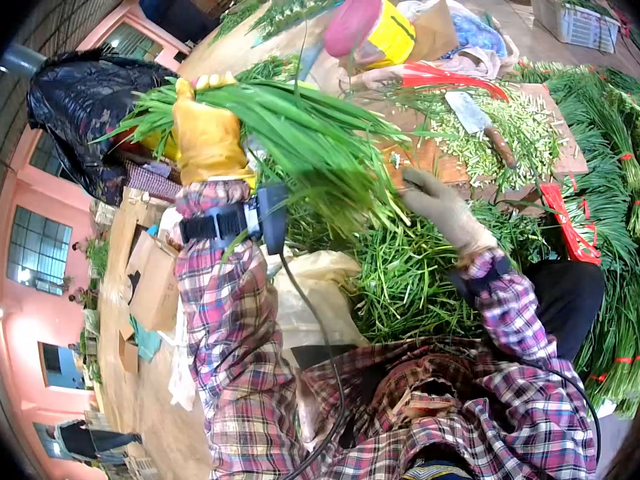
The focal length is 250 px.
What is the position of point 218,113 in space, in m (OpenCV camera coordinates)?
(-0.097, -0.120, 0.198)

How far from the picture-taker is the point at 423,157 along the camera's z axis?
55.7 centimetres

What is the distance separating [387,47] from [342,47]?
0.498 ft

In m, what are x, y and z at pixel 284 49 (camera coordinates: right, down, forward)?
(-0.358, -1.810, 1.809)

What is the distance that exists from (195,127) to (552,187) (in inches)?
27.43

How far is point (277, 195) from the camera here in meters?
0.231

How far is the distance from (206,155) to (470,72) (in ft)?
2.500

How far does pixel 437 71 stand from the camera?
1.879 ft

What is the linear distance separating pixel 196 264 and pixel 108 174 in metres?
0.790

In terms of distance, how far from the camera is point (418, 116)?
1.920 ft

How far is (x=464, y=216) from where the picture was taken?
0.271 metres

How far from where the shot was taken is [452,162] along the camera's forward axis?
1.668 feet

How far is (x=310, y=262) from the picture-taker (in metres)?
0.602

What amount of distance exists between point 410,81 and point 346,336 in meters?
0.757

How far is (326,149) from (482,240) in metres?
0.220

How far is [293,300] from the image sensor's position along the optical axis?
49.3cm

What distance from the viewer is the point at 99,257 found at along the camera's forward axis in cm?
344.9

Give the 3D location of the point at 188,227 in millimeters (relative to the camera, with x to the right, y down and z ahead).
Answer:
(-117, -12, 197)
